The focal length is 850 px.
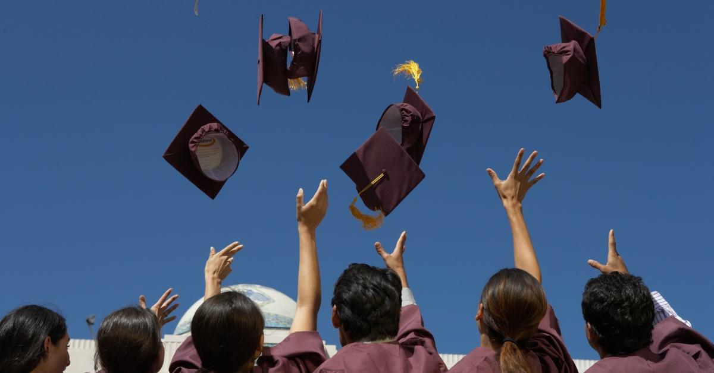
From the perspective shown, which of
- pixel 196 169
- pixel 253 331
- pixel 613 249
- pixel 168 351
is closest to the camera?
pixel 253 331

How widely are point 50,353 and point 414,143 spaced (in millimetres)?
4026

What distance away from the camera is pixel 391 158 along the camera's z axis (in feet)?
19.9

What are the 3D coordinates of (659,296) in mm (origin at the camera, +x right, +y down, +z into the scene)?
(1478, 536, 4129)

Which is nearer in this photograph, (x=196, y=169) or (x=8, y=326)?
(x=8, y=326)

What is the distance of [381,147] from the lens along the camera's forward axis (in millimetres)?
6035

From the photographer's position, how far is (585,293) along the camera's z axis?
3668mm

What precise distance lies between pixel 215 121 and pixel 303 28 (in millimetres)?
1267

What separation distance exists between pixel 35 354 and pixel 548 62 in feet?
16.3

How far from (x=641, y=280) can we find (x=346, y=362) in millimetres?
1344

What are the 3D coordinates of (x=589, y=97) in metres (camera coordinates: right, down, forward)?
(1.97, -0.76, 7.18)

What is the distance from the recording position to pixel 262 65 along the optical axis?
23.3 ft

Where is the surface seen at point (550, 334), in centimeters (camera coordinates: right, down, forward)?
(86, 66, 378)

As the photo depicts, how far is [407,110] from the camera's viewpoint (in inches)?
274

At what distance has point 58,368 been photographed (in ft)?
11.8

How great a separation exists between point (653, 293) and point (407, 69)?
129 inches

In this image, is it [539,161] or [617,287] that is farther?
[539,161]

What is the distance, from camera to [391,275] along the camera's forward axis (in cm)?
364

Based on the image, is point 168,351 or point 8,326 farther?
point 168,351

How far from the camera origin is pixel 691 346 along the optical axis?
3746mm

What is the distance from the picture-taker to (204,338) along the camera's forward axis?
3320 millimetres

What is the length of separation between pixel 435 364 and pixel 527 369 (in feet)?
1.46

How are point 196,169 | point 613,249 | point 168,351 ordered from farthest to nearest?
point 168,351, point 196,169, point 613,249
